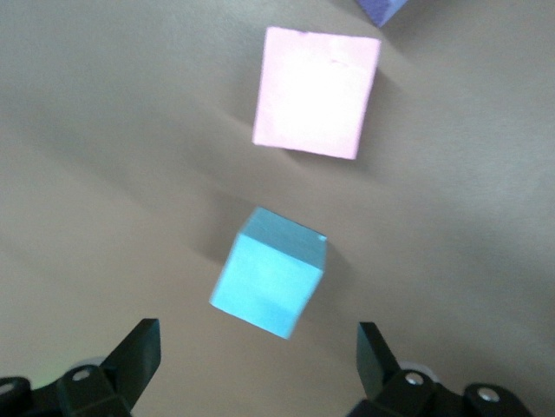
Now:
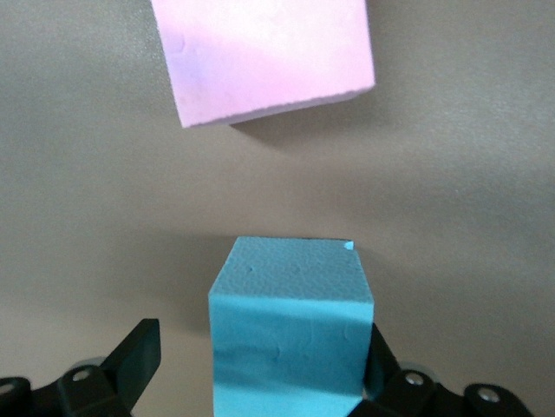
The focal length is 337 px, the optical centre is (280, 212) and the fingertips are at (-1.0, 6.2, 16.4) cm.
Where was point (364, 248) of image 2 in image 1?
[332, 244]
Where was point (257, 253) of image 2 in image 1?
[268, 221]
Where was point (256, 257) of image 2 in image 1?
[267, 223]
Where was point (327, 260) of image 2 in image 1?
[306, 241]
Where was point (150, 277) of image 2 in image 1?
[203, 212]
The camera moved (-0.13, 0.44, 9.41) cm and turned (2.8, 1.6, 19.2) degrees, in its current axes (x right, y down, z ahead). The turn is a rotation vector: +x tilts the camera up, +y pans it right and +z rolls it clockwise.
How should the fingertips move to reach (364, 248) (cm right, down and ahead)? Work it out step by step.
In image 1: (332, 244)
Lens distortion: small
Corrected for the turn = (332, 244) rotated by (-2.8, -1.6, -19.2) degrees = (333, 243)
Shift in x = 333 - 364 = -31 px
Pixels from centre = 333 - 280 = 53 px
Depth = (focal length * move right - pixels from centre * move ahead) / shift = (337 * (-0.13) - 53 * 9.41) / (-31) = (-43.81 - 498.73) / (-31) = -542.54 / (-31) = 17.5 cm
Right of the camera = (x - centre x) * depth / focal length = (364 - 280) * 17.5 / 337 = 4.4 cm
Down from the camera = (y - centre y) * depth / focal length = (248 - 212) * 17.5 / 337 = 1.9 cm
Offset = (right, down, depth) - fingertips = (4.4, 1.9, 17.5) - (-1.0, 6.2, 16.4) = (5.4, -4.3, 1.1) cm
Between the fingers? no
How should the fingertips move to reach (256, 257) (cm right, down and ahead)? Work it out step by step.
In image 1: (267, 223)
Lens distortion: small, but the shift is too small to rely on once the turn is undone
Estimated depth ≈ 15.0 cm
Right of the camera = (x - centre x) * depth / focal length = (256 - 280) * 15.0 / 337 = -1.1 cm
Down from the camera = (y - centre y) * depth / focal length = (257 - 212) * 15.0 / 337 = 2.0 cm
Offset = (right, down, depth) - fingertips = (-1.1, 2.0, 15.0) - (-1.0, 6.2, 16.4) = (-0.1, -4.2, -1.4) cm
Between the fingers? no
